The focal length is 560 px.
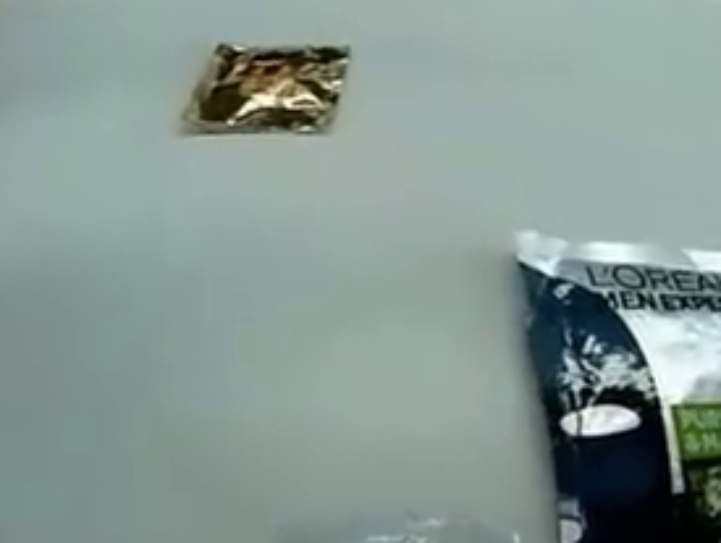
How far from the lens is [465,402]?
6.04 inches

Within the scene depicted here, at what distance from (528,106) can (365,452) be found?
16.6cm

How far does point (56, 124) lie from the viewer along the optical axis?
22.5 cm

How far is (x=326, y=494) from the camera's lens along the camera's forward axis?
13.9cm

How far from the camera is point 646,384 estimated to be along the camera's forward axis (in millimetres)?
152

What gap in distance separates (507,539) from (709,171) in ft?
0.626

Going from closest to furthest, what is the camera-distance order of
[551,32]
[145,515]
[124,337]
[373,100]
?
1. [145,515]
2. [124,337]
3. [373,100]
4. [551,32]

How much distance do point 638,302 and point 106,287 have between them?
17.9 cm

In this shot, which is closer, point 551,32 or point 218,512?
point 218,512

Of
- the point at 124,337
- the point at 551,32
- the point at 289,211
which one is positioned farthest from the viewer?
the point at 551,32

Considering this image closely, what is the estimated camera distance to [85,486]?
0.139 meters

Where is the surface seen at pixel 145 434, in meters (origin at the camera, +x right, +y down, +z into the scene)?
(-0.064, 0.044, 0.148)

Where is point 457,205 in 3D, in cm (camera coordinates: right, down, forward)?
(3.4, -2.4, 19.5)

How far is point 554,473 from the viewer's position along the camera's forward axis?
0.462 feet

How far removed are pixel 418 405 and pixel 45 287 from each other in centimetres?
13.7

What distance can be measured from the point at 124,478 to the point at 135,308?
0.181 ft

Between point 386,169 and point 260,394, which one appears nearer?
point 260,394

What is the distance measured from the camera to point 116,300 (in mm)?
173

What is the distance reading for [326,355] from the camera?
16.2 cm

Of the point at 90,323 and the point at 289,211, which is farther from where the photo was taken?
the point at 289,211

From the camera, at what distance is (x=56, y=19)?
287 mm

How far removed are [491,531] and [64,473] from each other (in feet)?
0.413

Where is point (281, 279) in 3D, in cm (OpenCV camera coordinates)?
(-2.5, 0.2, 17.7)
